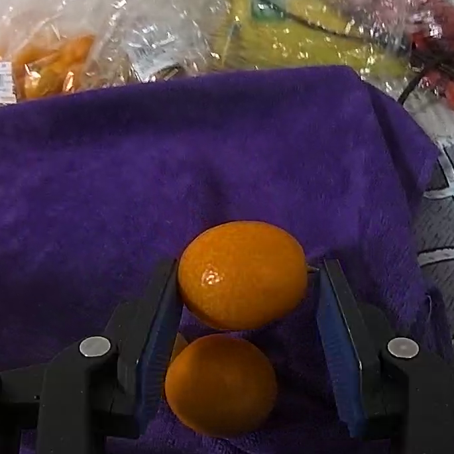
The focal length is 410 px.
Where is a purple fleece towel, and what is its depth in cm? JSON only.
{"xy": [33, 216], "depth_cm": 21.3}
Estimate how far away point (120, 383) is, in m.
0.069
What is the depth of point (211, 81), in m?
0.225
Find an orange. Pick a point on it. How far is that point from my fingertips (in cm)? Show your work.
Where the fingertips would meet: pixel (252, 279), depth ≈ 12.9 cm
Orange: pixel (242, 272), depth ≈ 10.3 cm
Forward = object depth - fingertip depth = 10.3 - 12.9 = -2.6 cm
Right of the fingertips ≈ -0.3 cm
Down from the fingertips ≈ -0.9 cm
Distance = √(forward² + right² + down²) = √((-2.6)² + (-0.3)² + (-0.9)²) = 2.8 cm
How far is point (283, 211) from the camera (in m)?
0.186
